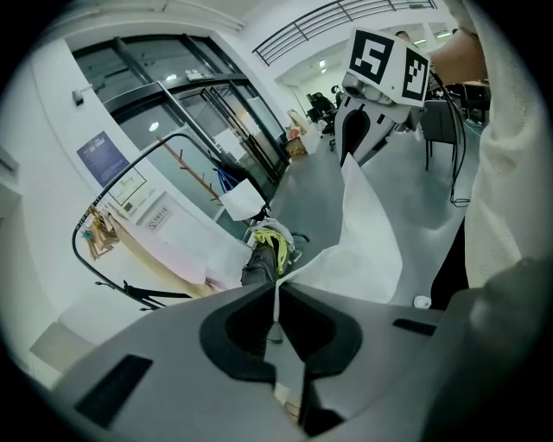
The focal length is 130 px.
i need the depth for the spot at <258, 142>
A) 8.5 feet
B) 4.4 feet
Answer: A
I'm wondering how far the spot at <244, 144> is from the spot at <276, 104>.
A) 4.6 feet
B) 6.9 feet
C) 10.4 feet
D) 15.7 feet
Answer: B
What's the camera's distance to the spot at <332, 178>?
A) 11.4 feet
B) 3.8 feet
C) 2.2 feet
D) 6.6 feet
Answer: D
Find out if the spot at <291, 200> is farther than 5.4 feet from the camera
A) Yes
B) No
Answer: A
